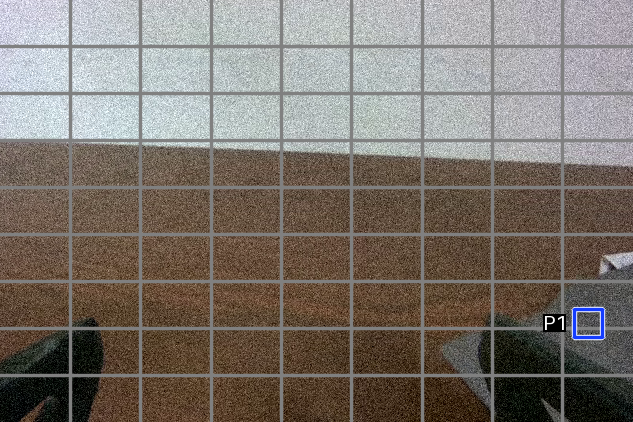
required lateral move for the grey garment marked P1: right
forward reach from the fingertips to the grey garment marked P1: 15.4 cm
